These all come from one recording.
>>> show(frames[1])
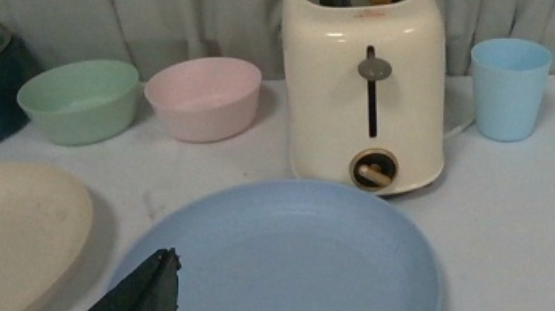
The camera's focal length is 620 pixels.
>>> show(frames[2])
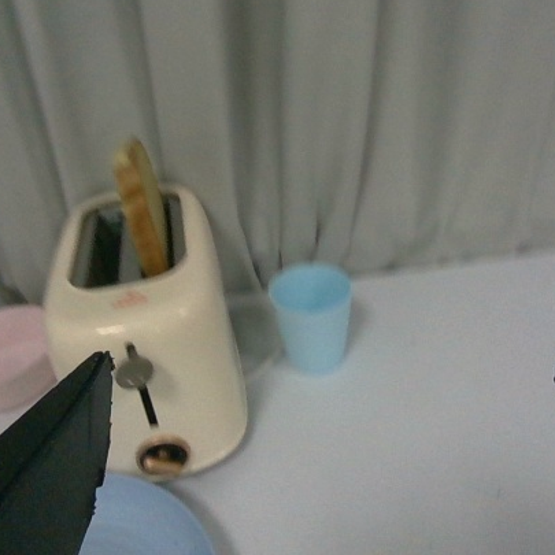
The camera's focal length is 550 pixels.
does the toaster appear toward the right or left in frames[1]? right
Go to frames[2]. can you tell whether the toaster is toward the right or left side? left
